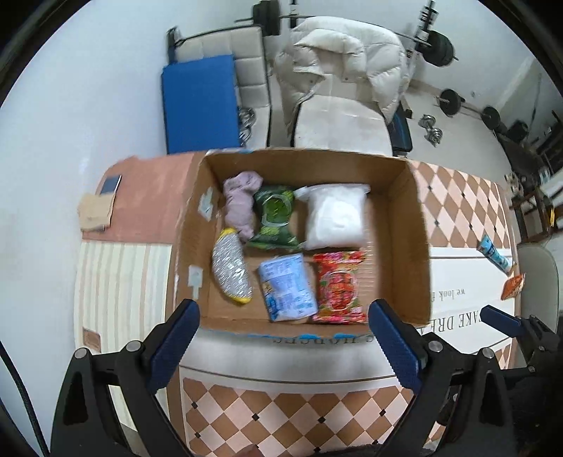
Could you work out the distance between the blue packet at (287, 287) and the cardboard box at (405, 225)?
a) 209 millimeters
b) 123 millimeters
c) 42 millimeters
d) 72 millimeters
a
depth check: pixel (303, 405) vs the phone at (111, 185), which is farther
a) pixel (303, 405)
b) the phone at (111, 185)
b
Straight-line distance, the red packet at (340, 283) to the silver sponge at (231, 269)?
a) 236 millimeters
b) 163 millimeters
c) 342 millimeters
b
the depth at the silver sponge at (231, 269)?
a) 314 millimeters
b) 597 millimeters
a
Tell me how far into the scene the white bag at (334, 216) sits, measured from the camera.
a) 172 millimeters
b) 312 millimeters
b
